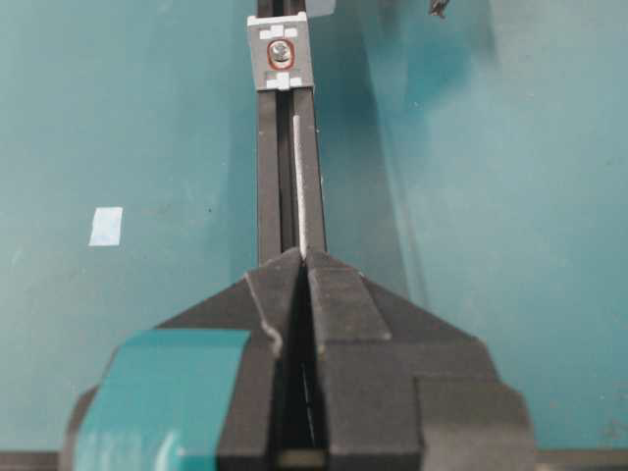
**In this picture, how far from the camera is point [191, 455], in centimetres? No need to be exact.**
6 centimetres.

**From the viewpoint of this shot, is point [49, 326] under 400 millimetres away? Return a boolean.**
True

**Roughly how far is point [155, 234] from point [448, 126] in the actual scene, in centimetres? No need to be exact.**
12 centimetres.

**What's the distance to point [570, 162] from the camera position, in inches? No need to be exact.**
10 inches.

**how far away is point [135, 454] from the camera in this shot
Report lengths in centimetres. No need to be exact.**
6 centimetres.

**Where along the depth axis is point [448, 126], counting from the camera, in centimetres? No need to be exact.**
26 centimetres.

